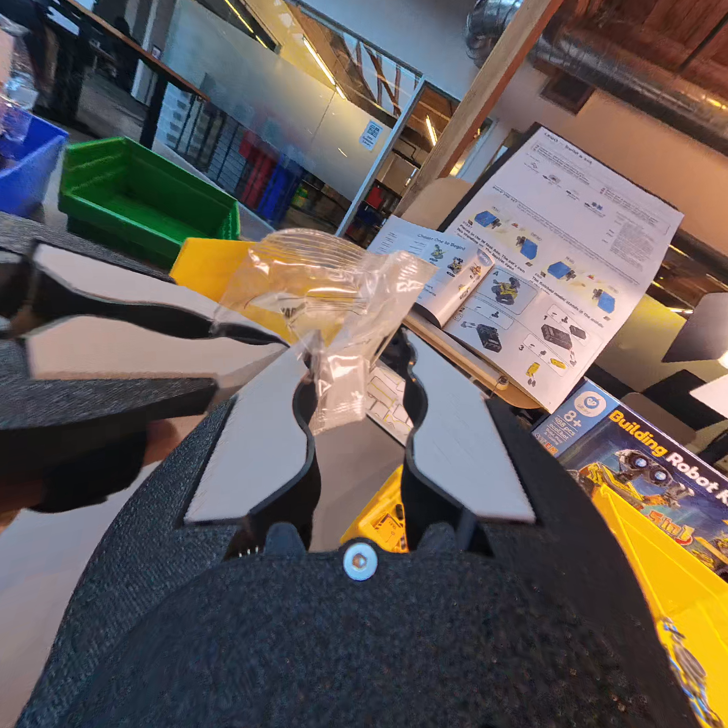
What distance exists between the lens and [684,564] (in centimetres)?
47.6

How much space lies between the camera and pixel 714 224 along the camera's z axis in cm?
282.0

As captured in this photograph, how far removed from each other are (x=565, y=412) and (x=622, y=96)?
3085mm

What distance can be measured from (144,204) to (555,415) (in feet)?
3.034

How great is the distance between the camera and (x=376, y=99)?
3761 mm

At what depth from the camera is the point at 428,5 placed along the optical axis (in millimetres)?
3156

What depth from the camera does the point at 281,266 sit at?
0.119 metres

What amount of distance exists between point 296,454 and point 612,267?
0.558 meters

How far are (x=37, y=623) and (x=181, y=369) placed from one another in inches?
6.89

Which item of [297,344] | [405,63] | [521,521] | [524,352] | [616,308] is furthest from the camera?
[405,63]

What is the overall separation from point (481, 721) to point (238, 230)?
22.79 inches

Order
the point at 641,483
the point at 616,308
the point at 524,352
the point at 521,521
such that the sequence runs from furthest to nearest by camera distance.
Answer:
the point at 641,483, the point at 616,308, the point at 524,352, the point at 521,521

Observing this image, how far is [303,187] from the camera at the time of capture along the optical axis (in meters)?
4.555

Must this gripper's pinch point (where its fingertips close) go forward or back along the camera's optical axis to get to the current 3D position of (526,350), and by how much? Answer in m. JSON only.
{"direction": "forward", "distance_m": 0.256}

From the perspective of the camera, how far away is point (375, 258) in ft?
0.440

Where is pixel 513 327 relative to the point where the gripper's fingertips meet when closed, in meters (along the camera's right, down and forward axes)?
(0.203, -0.036, 0.261)

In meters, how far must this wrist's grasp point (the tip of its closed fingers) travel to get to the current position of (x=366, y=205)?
5.290

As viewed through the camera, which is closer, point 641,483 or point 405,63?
point 641,483

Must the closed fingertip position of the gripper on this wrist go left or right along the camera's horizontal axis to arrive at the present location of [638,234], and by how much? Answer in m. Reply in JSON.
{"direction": "right", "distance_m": 0.428}

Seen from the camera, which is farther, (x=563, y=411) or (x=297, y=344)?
(x=563, y=411)

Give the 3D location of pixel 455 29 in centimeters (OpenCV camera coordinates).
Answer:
(93.3, -342.8, 312.5)

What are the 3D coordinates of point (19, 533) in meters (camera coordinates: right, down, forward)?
(-0.193, 0.095, 0.171)

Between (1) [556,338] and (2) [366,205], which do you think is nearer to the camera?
(1) [556,338]

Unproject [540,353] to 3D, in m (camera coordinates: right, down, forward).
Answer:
(0.236, -0.013, 0.409)

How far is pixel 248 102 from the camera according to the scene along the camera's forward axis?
4.174m

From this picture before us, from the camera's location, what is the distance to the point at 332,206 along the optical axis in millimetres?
4704

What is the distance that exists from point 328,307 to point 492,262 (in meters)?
0.397
